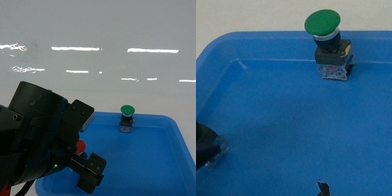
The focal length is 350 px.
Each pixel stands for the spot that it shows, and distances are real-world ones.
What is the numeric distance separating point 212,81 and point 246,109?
0.07 m

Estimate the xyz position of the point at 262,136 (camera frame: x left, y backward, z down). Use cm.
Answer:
(3.3, -38.9, 4.2)

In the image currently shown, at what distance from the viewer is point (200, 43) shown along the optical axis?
564mm

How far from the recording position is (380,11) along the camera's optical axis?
0.48 m

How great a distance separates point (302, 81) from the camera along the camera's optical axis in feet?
1.40

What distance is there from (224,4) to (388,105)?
1.249ft

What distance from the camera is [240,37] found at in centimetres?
48.1

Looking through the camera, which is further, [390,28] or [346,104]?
[390,28]

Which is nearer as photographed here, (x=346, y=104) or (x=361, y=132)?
(x=361, y=132)

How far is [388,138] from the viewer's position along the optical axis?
330 millimetres

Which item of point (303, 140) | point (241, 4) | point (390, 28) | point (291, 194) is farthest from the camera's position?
point (241, 4)

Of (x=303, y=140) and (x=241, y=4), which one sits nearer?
(x=303, y=140)

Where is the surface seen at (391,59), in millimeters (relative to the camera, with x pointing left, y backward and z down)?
(-111, -394, -44)

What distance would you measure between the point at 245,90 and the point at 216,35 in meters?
0.15

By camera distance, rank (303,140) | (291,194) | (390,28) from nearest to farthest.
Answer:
(291,194)
(303,140)
(390,28)

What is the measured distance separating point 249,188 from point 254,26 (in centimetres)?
27.9

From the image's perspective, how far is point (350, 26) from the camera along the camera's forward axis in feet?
1.56

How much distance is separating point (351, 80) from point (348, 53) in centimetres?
3.3

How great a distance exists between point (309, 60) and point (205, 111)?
141 millimetres

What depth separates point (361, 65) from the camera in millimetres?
409

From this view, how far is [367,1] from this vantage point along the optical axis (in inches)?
19.83

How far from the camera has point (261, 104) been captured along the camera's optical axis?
42.4 cm

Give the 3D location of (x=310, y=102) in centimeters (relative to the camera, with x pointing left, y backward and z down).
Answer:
(-1.9, -39.8, 0.6)
